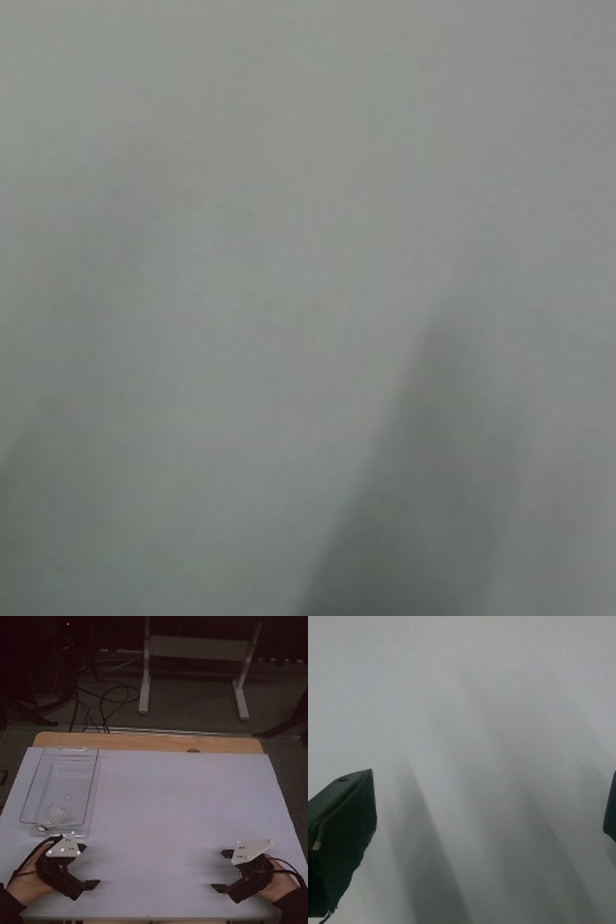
Based on this photo, what's the distance between the surface at (140, 480) and the surface at (475, 310)?
(A) 0.116 meters (B) 0.063 meters (C) 0.034 meters (D) 0.214 meters
B
Answer this for the image: the surface at (54, 452) closer to the camera than the surface at (47, 2)?
(A) No (B) Yes
B
Which of these two is further from the camera: the surface at (22, 115), the surface at (140, 480)?
(A) the surface at (140, 480) (B) the surface at (22, 115)
B
For this image, determine the depth of the surface at (387, 172).
(A) 0.067 meters (B) 0.250 meters (C) 0.104 meters (D) 0.161 meters
D
